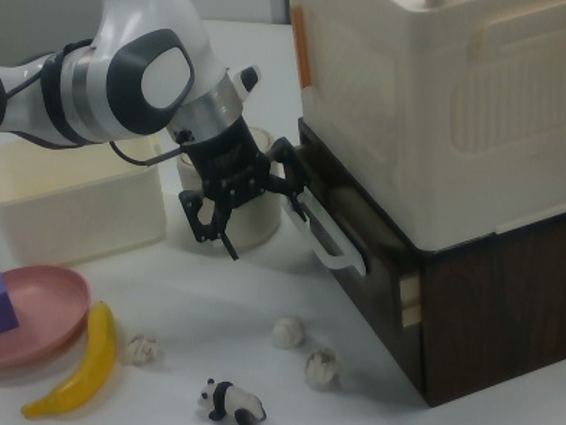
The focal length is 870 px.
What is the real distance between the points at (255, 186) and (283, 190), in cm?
3.8
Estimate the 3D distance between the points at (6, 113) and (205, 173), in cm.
22.7
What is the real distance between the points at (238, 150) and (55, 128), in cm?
19.8
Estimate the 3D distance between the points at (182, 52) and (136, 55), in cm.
5.7
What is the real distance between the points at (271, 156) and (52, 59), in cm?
26.9
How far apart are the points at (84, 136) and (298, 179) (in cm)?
26.6
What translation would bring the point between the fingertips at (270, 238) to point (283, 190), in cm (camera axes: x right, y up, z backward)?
1.5, 5.6, 3.7
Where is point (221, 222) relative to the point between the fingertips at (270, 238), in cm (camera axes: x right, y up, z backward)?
-5.7, 1.9, 4.0
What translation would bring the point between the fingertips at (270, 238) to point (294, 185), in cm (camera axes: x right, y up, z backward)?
2.8, 6.3, 3.0
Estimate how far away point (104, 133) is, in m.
0.843
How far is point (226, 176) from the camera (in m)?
0.958
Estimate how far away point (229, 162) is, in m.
0.950
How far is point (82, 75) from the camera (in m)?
0.820
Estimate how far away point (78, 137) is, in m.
0.867
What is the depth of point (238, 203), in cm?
100.5
